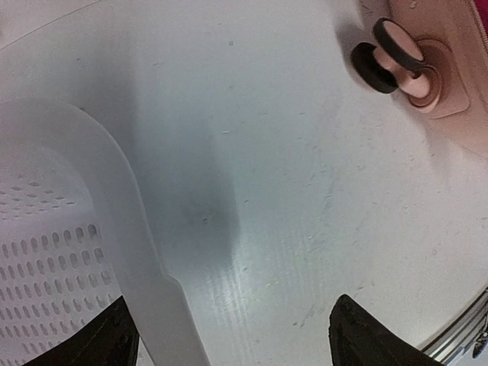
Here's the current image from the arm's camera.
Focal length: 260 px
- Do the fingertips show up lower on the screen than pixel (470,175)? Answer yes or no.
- yes
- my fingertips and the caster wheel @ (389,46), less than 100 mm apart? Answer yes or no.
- no
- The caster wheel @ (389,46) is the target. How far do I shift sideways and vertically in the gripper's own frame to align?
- 119 mm to the right / 112 mm up
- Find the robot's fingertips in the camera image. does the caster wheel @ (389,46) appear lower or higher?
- higher
